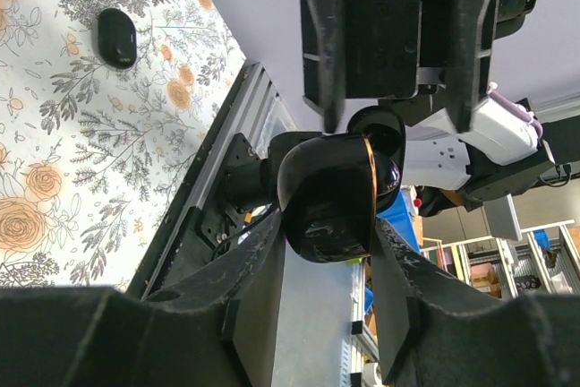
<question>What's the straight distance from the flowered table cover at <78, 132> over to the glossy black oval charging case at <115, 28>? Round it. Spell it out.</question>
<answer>Five inches.</answer>
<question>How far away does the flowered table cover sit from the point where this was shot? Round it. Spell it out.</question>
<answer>Fourteen inches.</answer>
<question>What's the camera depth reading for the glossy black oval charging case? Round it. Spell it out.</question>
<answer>Sixteen inches.</answer>
